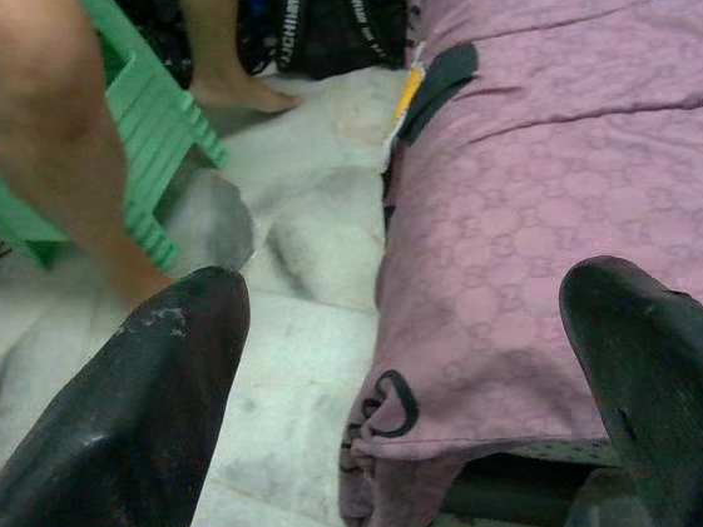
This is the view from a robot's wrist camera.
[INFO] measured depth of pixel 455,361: 26 cm.
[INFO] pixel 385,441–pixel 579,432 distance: 11 cm.
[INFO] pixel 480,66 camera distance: 40 cm.
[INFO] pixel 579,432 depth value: 24 cm.
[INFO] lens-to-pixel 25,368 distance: 89 cm.
